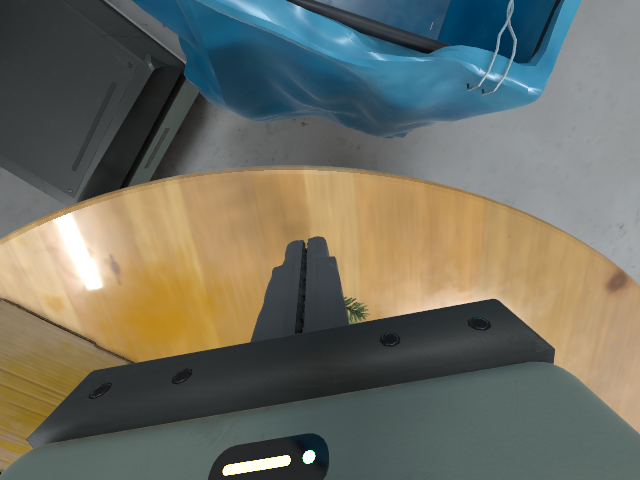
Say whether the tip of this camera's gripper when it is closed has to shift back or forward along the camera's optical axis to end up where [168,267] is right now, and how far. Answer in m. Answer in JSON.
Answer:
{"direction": "forward", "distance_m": 0.086}

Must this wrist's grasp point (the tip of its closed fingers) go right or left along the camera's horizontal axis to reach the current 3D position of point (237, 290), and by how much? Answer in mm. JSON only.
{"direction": "left", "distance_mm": 75}

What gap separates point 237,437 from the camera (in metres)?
0.05

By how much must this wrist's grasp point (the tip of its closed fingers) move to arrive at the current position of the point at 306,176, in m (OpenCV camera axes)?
(-0.005, -0.065, 0.060)

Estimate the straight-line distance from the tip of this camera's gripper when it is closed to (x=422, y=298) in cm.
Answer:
16.0

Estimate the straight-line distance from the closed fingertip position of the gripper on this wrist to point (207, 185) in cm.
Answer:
12.3

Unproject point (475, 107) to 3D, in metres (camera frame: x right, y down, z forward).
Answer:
(0.181, -0.154, 0.328)

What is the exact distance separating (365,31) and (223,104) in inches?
13.92

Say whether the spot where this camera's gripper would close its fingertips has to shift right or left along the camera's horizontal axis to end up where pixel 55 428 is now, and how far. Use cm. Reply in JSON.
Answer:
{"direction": "left", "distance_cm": 5.0}

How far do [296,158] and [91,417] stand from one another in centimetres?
95.4

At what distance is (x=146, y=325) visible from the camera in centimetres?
29.2

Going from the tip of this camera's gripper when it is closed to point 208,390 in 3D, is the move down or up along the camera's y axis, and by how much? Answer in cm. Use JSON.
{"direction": "down", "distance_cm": 2.3}

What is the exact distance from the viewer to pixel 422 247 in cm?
27.0

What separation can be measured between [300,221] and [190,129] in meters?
0.85

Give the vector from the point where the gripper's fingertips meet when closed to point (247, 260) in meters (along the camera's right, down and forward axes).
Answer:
(-0.062, 0.009, 0.085)

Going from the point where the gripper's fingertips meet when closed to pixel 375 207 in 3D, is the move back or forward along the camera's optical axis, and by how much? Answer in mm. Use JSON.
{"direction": "forward", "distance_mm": 70}

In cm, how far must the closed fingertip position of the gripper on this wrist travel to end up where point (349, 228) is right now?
8.6

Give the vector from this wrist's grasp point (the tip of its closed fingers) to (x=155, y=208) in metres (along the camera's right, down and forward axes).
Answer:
(-0.140, -0.038, 0.066)

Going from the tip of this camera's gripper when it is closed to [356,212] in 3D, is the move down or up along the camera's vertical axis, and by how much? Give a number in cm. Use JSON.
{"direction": "up", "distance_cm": 3.5}

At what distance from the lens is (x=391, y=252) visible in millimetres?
271
